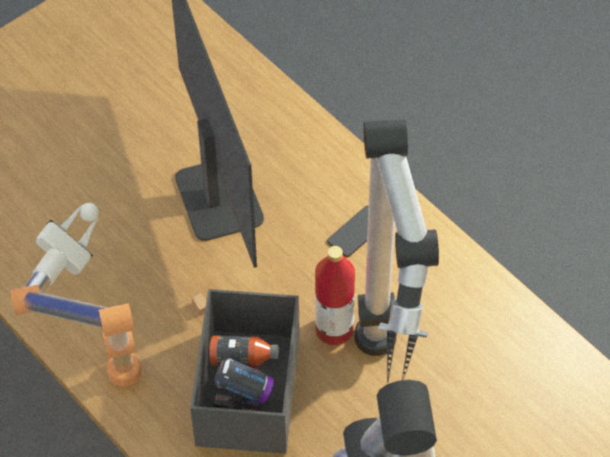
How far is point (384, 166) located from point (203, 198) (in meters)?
0.927

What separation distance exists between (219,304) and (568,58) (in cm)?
195.9

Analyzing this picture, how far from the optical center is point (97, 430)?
15.030 ft

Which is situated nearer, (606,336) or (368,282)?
(368,282)

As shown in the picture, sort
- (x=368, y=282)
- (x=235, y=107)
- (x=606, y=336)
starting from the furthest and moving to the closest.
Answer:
(x=606, y=336) > (x=235, y=107) > (x=368, y=282)

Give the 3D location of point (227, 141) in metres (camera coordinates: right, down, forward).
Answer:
(-0.167, -0.189, 3.692)

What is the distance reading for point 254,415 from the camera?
3581 millimetres

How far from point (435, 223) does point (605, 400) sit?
597 millimetres

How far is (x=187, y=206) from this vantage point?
408.0 centimetres

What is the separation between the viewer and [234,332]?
388.3 centimetres

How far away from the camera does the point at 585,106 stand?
520.7 cm

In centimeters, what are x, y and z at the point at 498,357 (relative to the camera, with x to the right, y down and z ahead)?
(43.5, 29.1, 384.3)

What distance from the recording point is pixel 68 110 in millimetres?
4263

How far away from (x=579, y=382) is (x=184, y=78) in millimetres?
1184

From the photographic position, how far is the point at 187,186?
4.113m

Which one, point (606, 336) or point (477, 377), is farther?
point (606, 336)

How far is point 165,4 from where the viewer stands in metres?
4.466

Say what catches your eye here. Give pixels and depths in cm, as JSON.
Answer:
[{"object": "jar", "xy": [243, 381], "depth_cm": 359.9}, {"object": "phone", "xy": [351, 233], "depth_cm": 403.2}]
